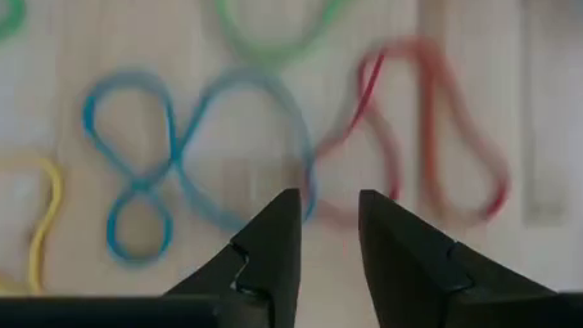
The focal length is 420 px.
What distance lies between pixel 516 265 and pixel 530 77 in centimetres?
7.3

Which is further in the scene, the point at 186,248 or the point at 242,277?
the point at 186,248

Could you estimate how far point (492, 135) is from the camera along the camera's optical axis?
0.525ft

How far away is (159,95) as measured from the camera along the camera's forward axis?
0.153 m

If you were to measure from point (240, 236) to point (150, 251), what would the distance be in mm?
86

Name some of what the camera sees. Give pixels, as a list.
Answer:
- blue figure-eight band (174, 153)
- red band (437, 131)
- yellow band (1, 220)

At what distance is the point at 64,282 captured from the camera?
14.8 centimetres

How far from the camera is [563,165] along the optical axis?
0.529 feet

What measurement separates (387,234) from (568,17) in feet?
0.468

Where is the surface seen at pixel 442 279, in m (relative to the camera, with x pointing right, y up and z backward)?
(0.023, -0.018, -0.065)

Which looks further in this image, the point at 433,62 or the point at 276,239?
the point at 433,62

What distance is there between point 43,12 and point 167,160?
0.071 meters

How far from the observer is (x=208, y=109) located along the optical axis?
0.504 ft

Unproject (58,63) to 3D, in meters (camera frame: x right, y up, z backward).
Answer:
(-0.085, 0.036, -0.151)

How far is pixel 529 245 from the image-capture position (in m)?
0.159

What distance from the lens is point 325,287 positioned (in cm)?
15.4

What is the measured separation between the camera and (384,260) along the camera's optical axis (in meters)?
0.088
